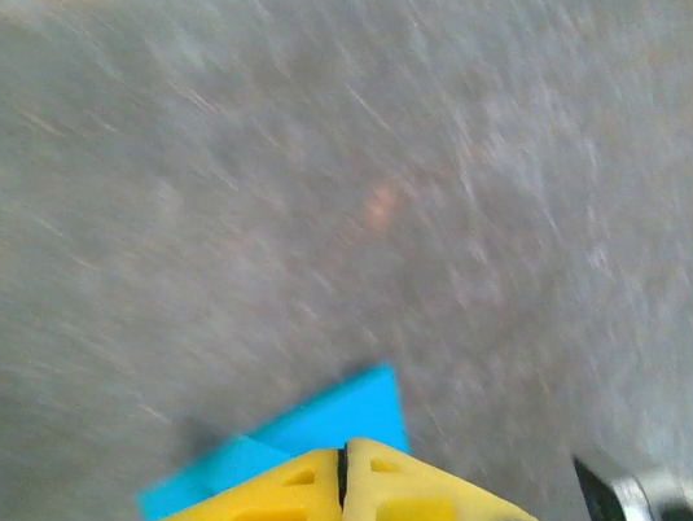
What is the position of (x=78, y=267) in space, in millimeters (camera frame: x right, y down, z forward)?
(-65, 2, 123)

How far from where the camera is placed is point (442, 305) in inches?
8.59

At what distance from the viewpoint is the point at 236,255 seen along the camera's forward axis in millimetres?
153

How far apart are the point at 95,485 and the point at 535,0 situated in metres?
0.32

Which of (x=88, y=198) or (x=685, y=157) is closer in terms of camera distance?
(x=88, y=198)

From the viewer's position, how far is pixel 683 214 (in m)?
0.47

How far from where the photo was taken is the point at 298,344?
6.52 inches

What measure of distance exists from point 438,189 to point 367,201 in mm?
45

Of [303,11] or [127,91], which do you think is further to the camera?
[303,11]

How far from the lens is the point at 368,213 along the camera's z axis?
19.2 cm

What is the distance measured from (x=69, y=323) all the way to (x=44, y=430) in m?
0.03

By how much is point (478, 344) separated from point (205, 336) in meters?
0.14

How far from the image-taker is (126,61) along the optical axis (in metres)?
0.14

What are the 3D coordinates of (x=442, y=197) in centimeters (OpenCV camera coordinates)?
(4.2, -2.7, 22.3)

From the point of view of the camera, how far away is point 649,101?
0.43 metres

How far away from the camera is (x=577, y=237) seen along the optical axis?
0.31 m

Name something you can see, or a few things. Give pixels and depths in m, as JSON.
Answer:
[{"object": "paper", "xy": [325, 416], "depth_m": 0.169}]
